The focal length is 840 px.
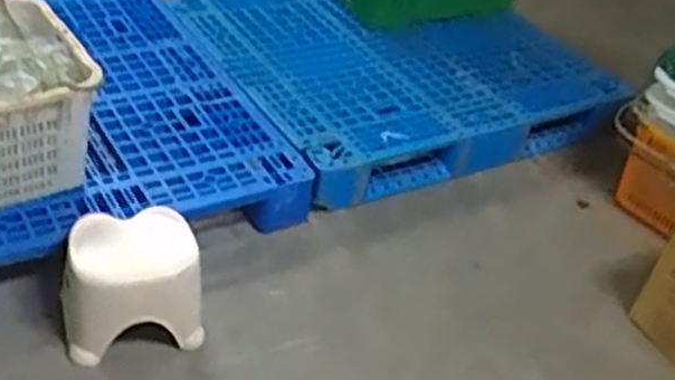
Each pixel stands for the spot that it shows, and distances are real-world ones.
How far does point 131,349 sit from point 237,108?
80.7cm

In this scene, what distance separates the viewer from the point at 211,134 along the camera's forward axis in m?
2.237

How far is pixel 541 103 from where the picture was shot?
2.477 metres

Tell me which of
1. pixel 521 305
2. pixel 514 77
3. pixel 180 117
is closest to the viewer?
pixel 521 305

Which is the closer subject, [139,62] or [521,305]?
[521,305]

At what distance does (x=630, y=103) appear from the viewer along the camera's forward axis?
2.163m

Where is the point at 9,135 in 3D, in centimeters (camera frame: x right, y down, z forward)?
(-68.3, -11.3, 171.6)

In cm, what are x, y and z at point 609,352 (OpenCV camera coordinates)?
(60.4, 36.1, 191.1)

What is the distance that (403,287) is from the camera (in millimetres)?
2081

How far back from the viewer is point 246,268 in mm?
2024

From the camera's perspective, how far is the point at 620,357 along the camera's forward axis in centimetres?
190.6

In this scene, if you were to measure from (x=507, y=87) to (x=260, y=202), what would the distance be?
2.871 ft

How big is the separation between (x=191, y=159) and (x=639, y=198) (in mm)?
1153

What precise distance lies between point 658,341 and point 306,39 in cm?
144.2

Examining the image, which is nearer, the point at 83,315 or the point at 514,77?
the point at 83,315

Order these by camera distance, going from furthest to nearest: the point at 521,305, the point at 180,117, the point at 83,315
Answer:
the point at 180,117, the point at 521,305, the point at 83,315

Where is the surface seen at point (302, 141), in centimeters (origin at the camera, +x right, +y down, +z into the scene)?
(-9.4, -12.9, 222.1)

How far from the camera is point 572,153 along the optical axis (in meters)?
2.437

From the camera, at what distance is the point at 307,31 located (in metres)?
2.798

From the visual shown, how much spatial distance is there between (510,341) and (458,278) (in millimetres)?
232

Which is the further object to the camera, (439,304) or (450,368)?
(439,304)

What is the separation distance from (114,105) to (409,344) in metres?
1.034

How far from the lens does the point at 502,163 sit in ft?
8.574
